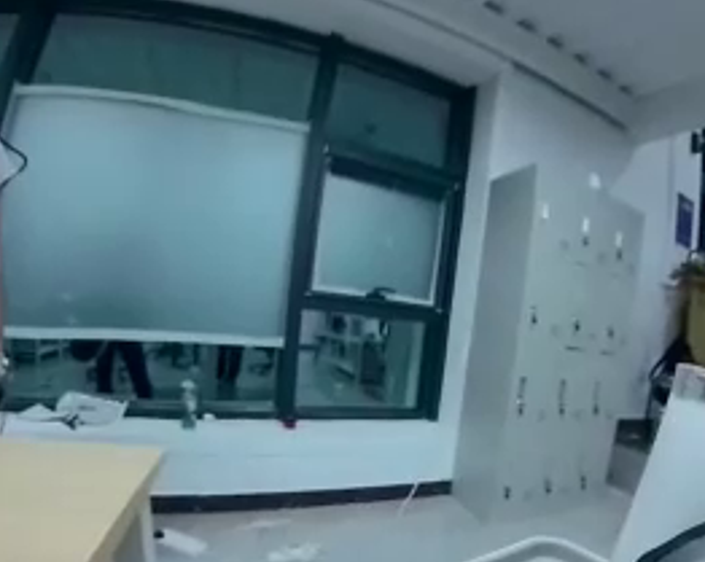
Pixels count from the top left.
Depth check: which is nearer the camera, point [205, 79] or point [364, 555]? point [364, 555]
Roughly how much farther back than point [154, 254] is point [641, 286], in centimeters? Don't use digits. fifty-seven centimetres
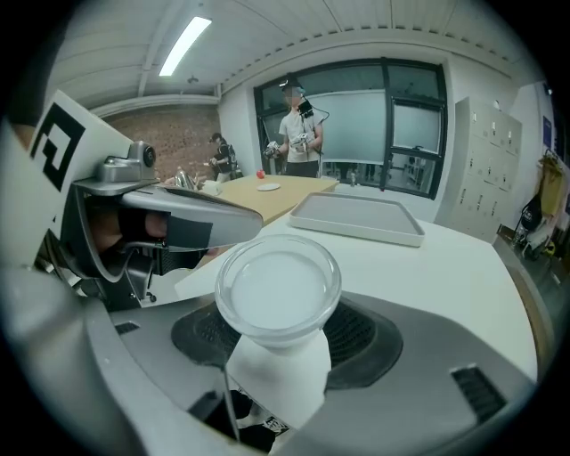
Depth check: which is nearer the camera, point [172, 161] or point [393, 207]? point [393, 207]
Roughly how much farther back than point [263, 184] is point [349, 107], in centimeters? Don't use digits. seventy centimetres
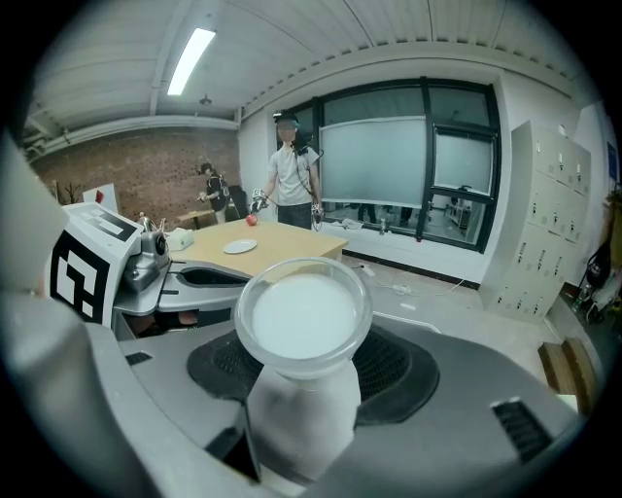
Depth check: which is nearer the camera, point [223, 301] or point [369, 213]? point [223, 301]
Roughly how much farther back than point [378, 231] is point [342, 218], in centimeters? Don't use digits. forty-seven centimetres
